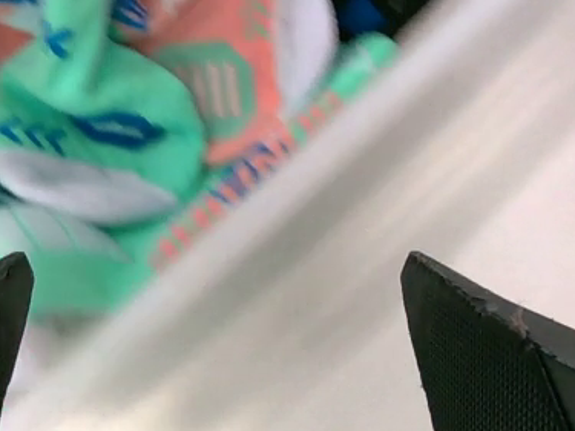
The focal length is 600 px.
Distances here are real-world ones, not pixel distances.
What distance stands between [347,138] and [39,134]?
0.436 feet

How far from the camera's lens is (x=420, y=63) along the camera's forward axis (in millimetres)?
212

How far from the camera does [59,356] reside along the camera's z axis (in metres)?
0.186

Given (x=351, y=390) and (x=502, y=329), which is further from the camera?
(x=351, y=390)

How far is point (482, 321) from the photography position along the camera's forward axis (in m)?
0.111

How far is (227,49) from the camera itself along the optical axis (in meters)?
0.260

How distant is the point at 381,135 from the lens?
318 mm

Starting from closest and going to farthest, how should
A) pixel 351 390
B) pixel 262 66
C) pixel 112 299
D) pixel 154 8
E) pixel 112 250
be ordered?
pixel 112 299
pixel 112 250
pixel 154 8
pixel 262 66
pixel 351 390

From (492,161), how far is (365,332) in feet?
0.356

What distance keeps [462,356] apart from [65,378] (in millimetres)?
125

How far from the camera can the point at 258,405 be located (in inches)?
11.12

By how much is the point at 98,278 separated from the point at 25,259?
0.051 m

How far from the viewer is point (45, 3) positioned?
211 millimetres

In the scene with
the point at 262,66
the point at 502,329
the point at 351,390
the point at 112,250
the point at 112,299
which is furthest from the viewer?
the point at 351,390

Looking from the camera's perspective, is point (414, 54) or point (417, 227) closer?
point (414, 54)

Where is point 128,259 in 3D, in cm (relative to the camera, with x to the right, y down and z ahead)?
(-5.4, 1.5, 20.0)

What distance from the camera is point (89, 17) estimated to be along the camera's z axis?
216 mm

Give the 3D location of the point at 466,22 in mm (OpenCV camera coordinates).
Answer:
(63, -69, 217)

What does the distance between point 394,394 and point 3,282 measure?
0.670 feet

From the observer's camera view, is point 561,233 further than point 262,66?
Yes

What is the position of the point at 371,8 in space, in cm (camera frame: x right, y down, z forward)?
(3.5, -8.7, 25.3)

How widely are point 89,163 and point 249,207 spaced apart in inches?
3.78

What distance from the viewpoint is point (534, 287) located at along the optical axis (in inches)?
11.69
